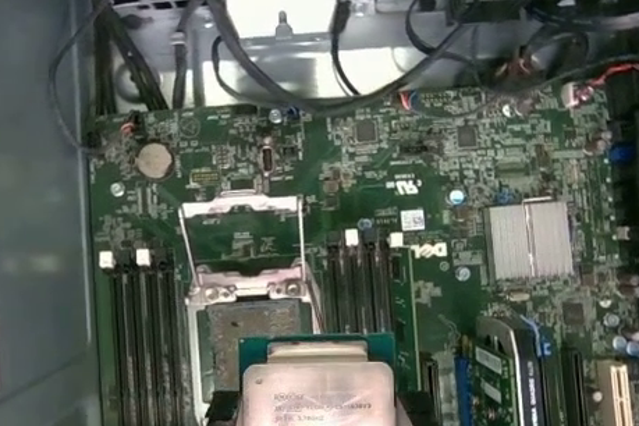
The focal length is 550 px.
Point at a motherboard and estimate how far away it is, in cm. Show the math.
Location: (450, 223)
Edges: (96, 273), (638, 291)
Apparent size = √((638 - 96)² + (291 - 273)²) = 542 px
Physical size ≈ 30.6 cm
Depth = focal length × physical size / apparent size = 550 × 30.6 / 542 = 31.1 cm
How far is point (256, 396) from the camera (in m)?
0.154
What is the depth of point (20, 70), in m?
0.250
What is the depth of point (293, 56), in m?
0.338
